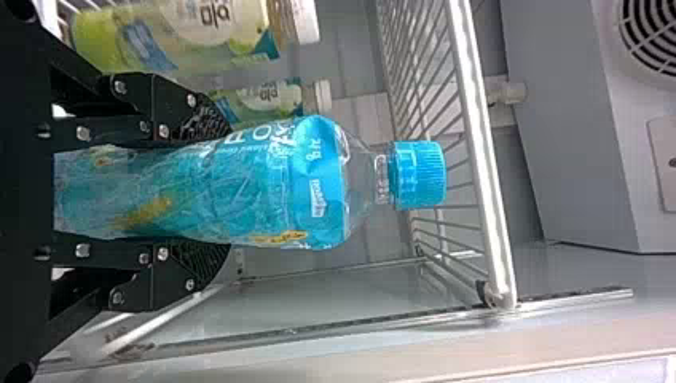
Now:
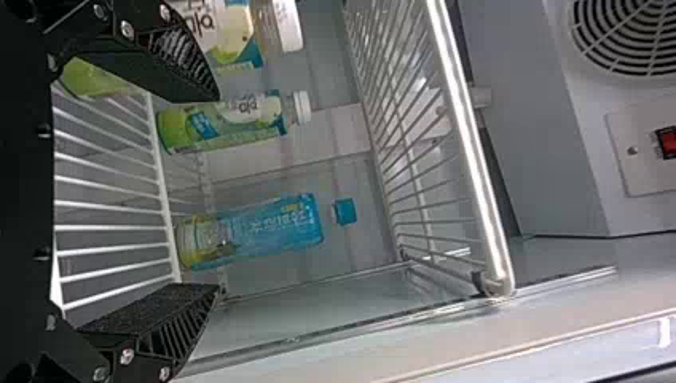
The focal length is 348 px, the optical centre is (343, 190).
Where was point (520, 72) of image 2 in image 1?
[558, 69]
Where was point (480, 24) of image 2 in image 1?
[520, 14]
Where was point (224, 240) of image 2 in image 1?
hidden
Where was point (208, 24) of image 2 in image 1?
[224, 16]
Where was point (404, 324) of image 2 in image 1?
[404, 327]
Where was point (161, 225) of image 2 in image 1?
hidden
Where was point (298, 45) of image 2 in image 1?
[315, 38]
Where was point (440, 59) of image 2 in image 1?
[458, 59]
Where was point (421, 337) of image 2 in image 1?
[413, 344]
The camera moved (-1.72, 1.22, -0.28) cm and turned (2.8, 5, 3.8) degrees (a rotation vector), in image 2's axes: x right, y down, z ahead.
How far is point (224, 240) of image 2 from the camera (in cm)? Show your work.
Same point in image 1: hidden, so can't triangulate
Depth by eye ≈ 38.5 cm
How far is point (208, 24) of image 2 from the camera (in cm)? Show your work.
Same point in image 1: (224, 16)
Lens distortion: small
Corrected for the turn = (224, 16) rotated by (-2.8, -5, -3.8) degrees = (181, 40)
Disparity in x = 181 - 208 = -27 px
Pixels from centre = 181 - 343 = -162 px
Depth = (focal length · move right - pixels from centre · move ahead) / disparity = (348 · (-1.72) - (-162) · (-0.28)) / (-27) = (-598.56 - 45.36) / (-27) = -643.92 / (-27) = 23.8 cm
